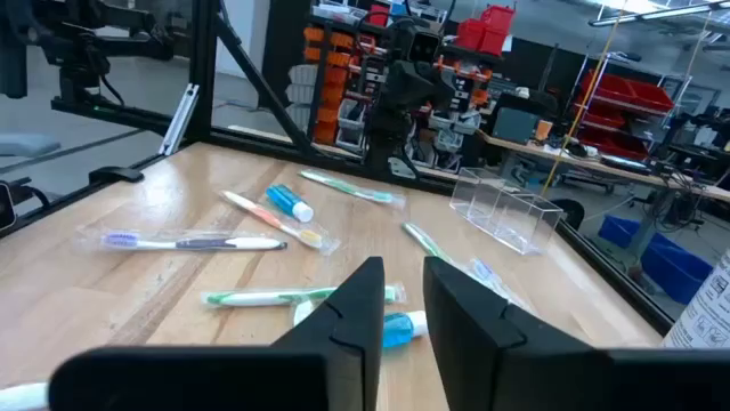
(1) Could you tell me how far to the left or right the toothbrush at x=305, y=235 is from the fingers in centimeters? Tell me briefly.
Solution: 9.0 centimeters left, roughly.
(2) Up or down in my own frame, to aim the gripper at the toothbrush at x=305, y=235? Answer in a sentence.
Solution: The gripper should go down.
